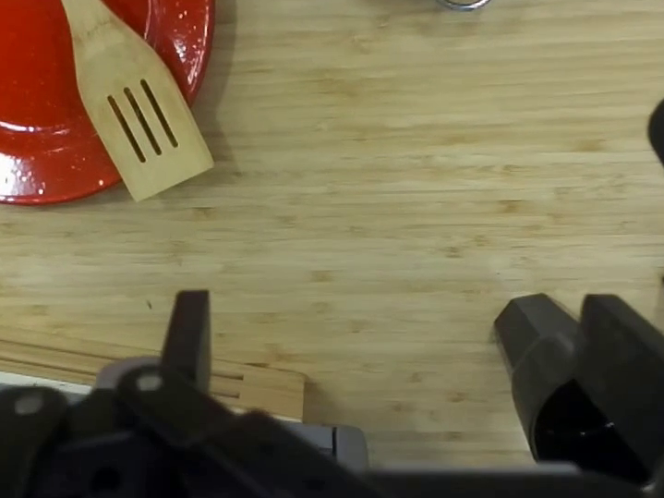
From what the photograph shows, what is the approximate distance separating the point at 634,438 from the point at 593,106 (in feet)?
1.123

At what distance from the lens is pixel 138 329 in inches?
19.42

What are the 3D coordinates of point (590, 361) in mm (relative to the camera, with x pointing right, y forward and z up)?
(59, 163, -26)

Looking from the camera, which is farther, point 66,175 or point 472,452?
point 472,452

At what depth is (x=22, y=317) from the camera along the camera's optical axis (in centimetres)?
49.1

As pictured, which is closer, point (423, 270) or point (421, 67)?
point (421, 67)

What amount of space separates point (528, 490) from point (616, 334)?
6.6 cm

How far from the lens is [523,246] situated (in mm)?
473

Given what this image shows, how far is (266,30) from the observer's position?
0.426 metres

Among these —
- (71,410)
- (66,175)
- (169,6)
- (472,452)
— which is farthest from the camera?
(472,452)

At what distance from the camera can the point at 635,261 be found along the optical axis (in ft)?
1.561

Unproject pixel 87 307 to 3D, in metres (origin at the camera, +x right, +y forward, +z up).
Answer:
(-0.181, 0.488, -0.043)

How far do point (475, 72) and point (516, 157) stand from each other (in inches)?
2.46

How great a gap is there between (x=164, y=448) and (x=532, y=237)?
405mm

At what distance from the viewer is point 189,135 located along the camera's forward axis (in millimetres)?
420

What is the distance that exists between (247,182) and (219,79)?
0.232ft

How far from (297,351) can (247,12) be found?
0.240 m

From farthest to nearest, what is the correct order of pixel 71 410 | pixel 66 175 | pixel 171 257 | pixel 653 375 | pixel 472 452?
1. pixel 472 452
2. pixel 171 257
3. pixel 66 175
4. pixel 653 375
5. pixel 71 410

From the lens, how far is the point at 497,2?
422mm

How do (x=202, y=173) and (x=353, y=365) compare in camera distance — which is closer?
(x=202, y=173)

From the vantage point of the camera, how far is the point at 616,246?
0.472 m

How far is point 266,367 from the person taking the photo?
1.652ft

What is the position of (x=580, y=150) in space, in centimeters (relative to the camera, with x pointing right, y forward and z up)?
(15.9, 45.2, 6.4)
